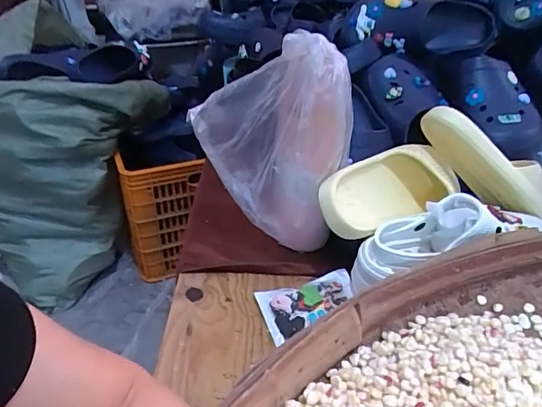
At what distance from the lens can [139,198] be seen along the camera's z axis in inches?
47.24

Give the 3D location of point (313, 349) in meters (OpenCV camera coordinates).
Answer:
(0.035, 0.122, 0.370)

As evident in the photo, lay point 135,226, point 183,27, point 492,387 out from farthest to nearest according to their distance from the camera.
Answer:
point 183,27, point 135,226, point 492,387

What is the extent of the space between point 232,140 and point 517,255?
33.0cm

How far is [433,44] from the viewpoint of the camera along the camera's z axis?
2.674 ft

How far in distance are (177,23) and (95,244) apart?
41.51 inches

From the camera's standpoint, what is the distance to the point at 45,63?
1.111 m

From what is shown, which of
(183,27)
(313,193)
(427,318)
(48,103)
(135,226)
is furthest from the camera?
(183,27)

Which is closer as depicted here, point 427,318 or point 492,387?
point 492,387

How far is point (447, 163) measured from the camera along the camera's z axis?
62.4 cm

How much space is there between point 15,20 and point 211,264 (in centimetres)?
99.6

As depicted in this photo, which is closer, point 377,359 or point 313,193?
point 377,359

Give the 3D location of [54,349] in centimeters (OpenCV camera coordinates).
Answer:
(-11.0, 7.4, 22.5)

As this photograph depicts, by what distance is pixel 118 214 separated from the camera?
1303 millimetres

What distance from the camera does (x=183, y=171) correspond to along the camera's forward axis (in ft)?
3.891

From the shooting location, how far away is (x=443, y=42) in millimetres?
802

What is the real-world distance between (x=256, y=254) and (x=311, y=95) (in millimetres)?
220

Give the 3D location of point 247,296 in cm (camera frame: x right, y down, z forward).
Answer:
(-2.7, 11.0, 52.1)

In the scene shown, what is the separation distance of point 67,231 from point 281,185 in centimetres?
95.5

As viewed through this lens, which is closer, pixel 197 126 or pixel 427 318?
pixel 427 318

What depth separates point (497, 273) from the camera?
46.9 centimetres

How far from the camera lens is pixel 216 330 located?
47.5cm

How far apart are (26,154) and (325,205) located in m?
0.901
